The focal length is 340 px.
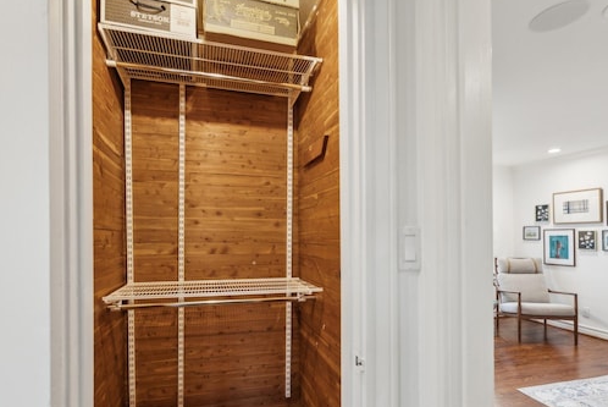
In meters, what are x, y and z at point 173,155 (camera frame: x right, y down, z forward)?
(-0.70, -0.25, 1.91)

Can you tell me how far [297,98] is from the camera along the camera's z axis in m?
2.03

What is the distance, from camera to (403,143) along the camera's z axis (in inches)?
35.6

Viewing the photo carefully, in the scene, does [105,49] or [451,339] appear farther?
[105,49]

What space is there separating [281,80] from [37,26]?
4.48 feet

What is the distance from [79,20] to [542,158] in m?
5.79

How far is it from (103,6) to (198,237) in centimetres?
108

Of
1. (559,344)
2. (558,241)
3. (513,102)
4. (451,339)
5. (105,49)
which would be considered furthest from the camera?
(558,241)

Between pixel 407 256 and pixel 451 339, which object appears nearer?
pixel 451 339

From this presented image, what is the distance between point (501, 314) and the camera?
4.58m

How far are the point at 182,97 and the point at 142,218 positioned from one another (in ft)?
2.27

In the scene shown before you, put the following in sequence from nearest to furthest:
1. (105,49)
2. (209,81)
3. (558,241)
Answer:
1. (105,49)
2. (209,81)
3. (558,241)

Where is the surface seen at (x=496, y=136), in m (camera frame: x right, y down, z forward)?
(2.25, -0.78, 3.83)

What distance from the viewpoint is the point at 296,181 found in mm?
2035

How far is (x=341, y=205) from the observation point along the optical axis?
1.13 meters

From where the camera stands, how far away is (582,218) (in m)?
4.38

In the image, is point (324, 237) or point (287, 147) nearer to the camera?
point (324, 237)

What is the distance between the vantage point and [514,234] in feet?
18.0

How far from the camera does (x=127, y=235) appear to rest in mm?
1797

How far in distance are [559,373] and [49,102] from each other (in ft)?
14.2

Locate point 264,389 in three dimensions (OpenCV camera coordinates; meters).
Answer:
(-0.23, 1.08, 1.90)

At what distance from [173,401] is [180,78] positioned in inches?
68.0

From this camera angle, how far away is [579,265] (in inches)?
175
